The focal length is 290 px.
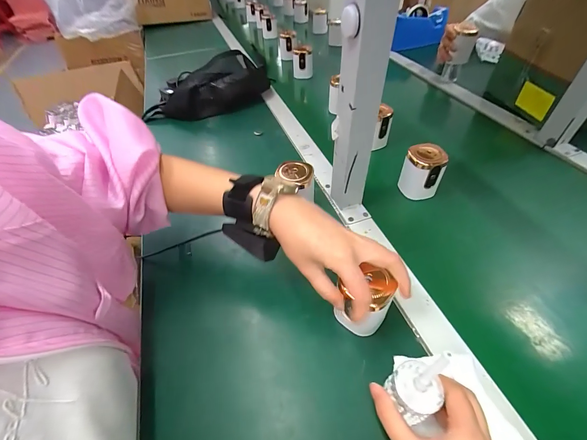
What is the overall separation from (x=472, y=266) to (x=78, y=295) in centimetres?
52.1

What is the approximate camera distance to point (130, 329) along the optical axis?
0.922 feet

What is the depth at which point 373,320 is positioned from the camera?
322 millimetres

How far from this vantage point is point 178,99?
696mm

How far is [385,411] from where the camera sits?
0.802 ft

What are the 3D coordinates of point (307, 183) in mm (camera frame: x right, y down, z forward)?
(20, -52, 408)

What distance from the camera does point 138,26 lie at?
1.172 metres

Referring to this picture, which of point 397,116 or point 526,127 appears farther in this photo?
point 397,116

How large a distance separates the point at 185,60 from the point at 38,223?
1110 mm

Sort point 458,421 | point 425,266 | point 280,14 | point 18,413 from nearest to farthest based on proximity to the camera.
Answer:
point 18,413
point 458,421
point 425,266
point 280,14

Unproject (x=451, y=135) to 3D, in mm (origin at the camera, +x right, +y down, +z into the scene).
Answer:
(461, -246, 837)

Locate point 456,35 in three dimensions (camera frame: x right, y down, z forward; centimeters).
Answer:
(40.6, -45.9, 71.3)

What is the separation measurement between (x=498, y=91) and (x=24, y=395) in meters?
0.970

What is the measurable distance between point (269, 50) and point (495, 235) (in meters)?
1.212

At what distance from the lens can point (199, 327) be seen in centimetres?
34.7

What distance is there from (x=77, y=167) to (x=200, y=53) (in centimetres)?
101.2

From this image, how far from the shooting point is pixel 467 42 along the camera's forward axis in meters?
0.716

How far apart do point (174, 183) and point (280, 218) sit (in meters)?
0.133

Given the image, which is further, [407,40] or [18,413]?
[407,40]

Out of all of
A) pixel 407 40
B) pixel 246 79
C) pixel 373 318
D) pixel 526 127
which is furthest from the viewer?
pixel 407 40

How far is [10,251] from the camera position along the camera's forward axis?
6.50 inches

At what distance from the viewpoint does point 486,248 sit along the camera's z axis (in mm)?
462

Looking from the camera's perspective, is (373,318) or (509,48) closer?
(373,318)
